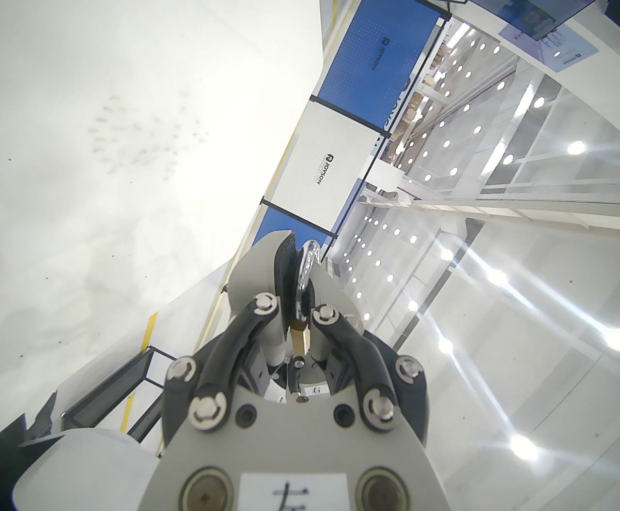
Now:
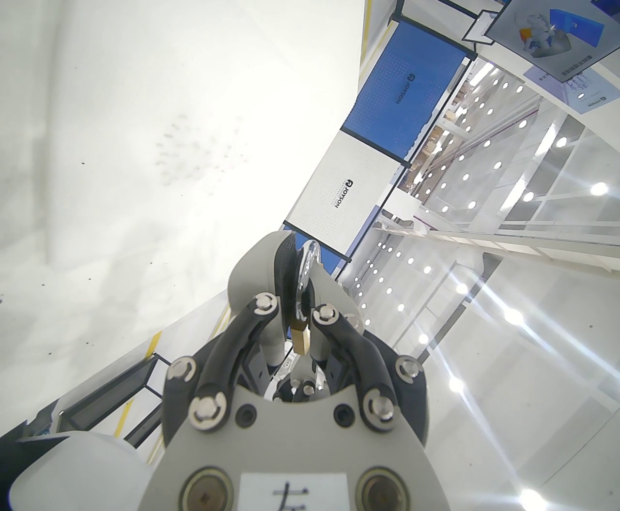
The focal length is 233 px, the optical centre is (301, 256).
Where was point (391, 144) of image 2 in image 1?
[369, 113]
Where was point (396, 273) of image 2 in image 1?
[383, 245]
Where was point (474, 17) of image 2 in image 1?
out of view
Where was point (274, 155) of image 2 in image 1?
[235, 132]
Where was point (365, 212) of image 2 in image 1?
[348, 186]
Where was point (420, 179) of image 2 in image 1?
[402, 148]
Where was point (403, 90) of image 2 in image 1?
[378, 55]
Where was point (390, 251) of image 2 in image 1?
[376, 224]
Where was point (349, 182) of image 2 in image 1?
[330, 156]
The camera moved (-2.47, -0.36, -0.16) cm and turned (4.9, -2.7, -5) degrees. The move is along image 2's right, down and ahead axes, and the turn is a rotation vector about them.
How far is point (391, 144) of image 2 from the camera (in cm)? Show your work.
In image 1: (369, 113)
Lens distortion: small
Without the rotation = (369, 113) rotated by (-4.9, 2.7, 5) degrees = (389, 144)
Disparity in x = 389 − 391 = -2 px, too small to triangulate
Depth by eye ≈ 290.2 cm
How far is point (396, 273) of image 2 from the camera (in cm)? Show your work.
In image 1: (383, 245)
Lens distortion: small
Without the rotation = (383, 245) rotated by (-4.9, 2.7, 5) degrees = (395, 273)
Disparity in x = 395 − 396 = -1 px, too small to triangulate
Depth by eye ≈ 1000.2 cm
